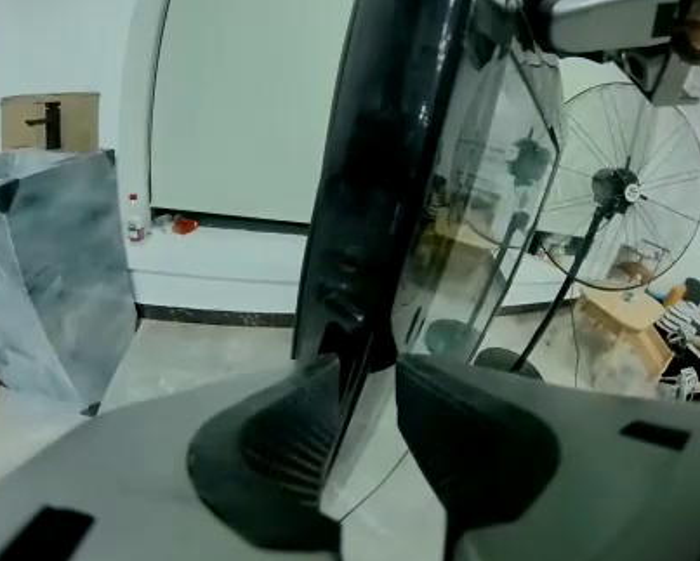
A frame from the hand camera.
Q: Out of the spot at pixel (570, 377) and the spot at pixel (150, 381), which one is the farther away?
A: The spot at pixel (570, 377).
Q: Out of the spot at pixel (245, 235) and the spot at pixel (511, 320), which one is the farther away?
A: The spot at pixel (511, 320).
Q: Out of the spot at pixel (568, 316) and the spot at pixel (409, 217), which one is the farther away?
A: The spot at pixel (568, 316).
Q: Depth reading at the spot at pixel (158, 181)?
A: Around 100 centimeters.
Q: How far from the spot at pixel (245, 235) is the spot at pixel (409, 217)?
A: Around 134 centimeters.
